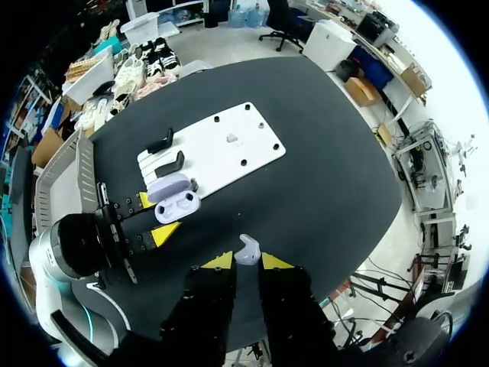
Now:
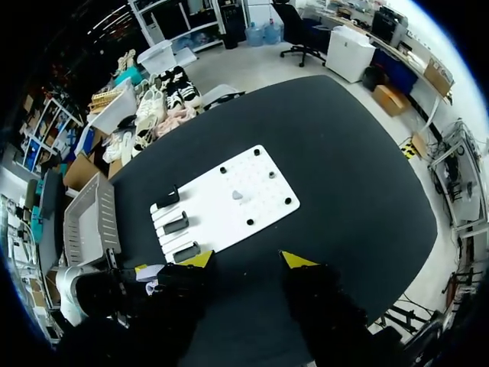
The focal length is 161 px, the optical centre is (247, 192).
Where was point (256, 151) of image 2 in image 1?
[247, 106]
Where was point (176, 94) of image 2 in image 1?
[157, 62]
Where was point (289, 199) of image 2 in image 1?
[277, 145]
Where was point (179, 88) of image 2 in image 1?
[162, 57]
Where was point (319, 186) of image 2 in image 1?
[301, 139]
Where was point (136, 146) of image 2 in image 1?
[112, 111]
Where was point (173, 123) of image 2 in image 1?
[153, 87]
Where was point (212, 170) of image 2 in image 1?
[206, 118]
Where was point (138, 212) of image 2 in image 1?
[121, 165]
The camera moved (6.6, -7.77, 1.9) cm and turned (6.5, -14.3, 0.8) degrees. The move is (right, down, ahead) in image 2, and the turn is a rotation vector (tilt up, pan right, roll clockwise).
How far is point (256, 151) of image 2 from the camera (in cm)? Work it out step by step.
Match in image 1: (247, 106)
Lens distortion: too large to triangulate
Depth ≈ 33.3 cm
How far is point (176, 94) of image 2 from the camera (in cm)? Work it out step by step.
Match in image 1: (157, 62)
Lens distortion: too large to triangulate
Depth ≈ 72.0 cm
